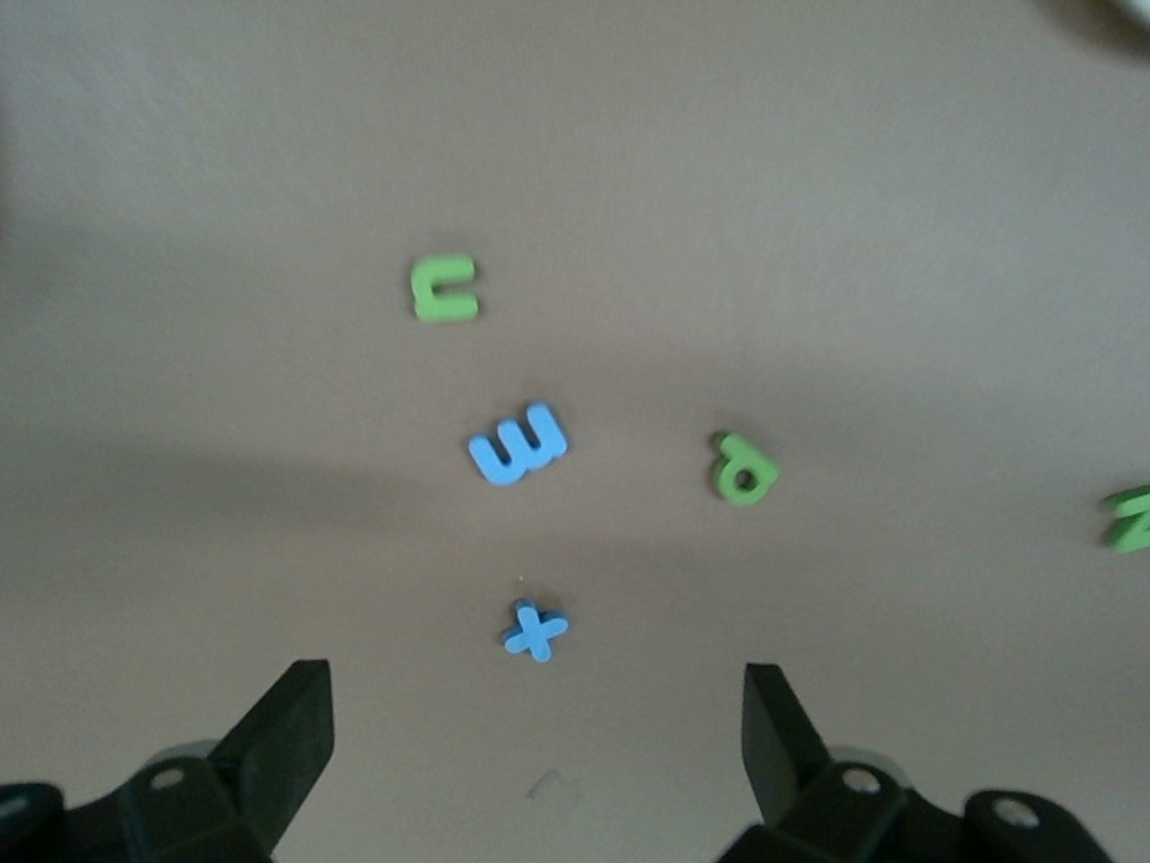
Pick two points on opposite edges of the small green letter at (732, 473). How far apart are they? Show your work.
Real size ≈ 2.4 cm
Endpoints: (718, 491), (754, 448)
Apparent size = √((754 − 718)² + (491 − 448)²) = 56 px
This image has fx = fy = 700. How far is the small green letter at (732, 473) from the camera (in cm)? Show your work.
Distance = focal length × real size / apparent size = 700 × 2.4 / 56 = 30.0 cm
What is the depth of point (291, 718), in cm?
12.9
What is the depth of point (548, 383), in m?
0.29
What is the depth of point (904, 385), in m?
0.31
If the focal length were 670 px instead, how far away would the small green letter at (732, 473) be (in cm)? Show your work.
Distance = focal length × real size / apparent size = 670 × 2.4 / 56 = 28.7 cm
